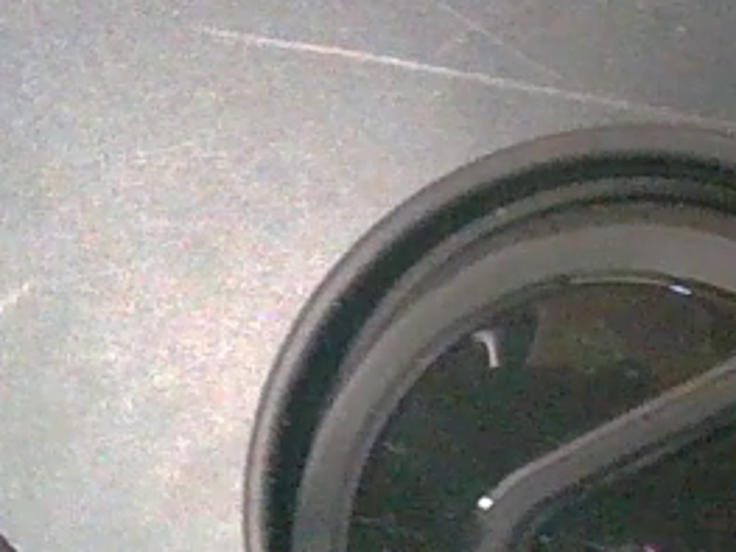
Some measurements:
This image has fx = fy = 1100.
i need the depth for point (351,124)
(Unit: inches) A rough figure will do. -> 9 inches
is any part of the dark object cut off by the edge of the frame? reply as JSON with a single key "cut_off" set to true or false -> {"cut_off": true}
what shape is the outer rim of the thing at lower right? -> round, like a circle
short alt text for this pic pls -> Close-up of a dark, rimmed object on a scratched grey surface
